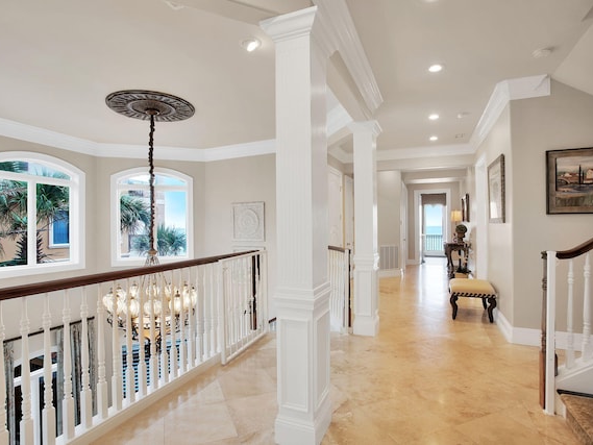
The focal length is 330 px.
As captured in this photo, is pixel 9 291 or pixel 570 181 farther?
pixel 570 181

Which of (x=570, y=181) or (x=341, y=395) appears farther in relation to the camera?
(x=570, y=181)

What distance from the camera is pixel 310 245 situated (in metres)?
1.85

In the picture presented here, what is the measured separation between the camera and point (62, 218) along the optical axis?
5.42 meters

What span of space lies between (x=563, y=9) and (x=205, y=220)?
5822 mm

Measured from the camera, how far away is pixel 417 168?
6.58 m

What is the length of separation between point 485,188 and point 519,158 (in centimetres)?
212

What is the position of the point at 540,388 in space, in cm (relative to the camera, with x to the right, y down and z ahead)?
(170, 115, 233)

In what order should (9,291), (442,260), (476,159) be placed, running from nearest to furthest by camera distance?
(9,291) → (476,159) → (442,260)

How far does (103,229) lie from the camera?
19.1 feet

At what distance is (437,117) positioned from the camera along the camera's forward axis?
177 inches

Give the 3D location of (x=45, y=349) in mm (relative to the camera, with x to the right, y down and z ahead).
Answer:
(-1310, 663, 1683)

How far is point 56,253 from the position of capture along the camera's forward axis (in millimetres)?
5282

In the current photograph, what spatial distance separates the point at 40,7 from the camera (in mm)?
2212

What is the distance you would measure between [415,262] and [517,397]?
26.7 feet

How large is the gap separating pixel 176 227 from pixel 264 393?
15.5ft

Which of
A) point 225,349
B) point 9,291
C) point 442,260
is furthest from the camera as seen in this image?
point 442,260

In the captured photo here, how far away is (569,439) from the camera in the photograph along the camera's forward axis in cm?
197

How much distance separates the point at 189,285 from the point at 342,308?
194 cm

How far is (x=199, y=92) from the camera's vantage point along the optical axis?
3648 millimetres

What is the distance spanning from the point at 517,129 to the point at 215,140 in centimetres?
440

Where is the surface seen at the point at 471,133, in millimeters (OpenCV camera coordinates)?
(2864, -1452, 5454)

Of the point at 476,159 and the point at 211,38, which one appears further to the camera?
the point at 476,159
